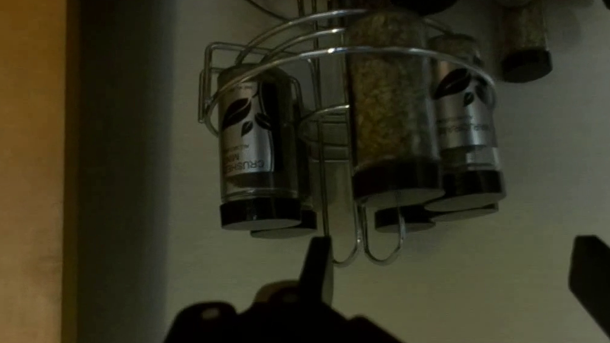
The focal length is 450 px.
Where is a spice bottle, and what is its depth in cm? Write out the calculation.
Pixel: (259, 170)
Edge pixels: (219, 153), (294, 147)
Size in pixels = sqrt((294 - 219)**2 + (153 - 147)**2) = 75 px
Real size ~ 4.2 cm
Distance = focal length * real size / size in pixels = 450 * 4.2 / 75 = 25.2 cm
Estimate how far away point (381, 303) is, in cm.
36.8
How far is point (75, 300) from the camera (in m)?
0.241
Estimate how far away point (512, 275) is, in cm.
39.2
